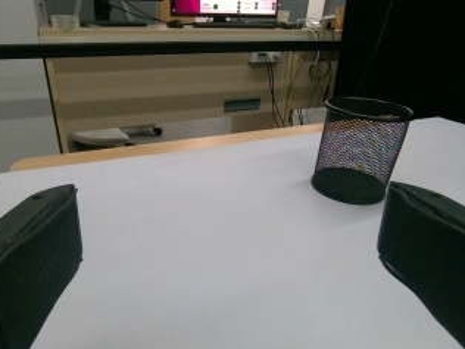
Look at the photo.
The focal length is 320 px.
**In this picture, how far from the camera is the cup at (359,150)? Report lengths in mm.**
It's about 326 mm away.

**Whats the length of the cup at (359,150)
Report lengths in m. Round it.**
0.12 m.

